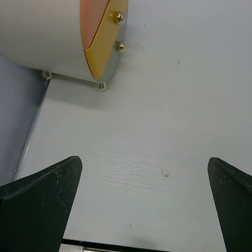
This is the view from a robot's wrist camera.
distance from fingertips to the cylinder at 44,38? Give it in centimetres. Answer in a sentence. Measured at the fingertips, my distance to the cylinder at 44,38 is 25.5cm.
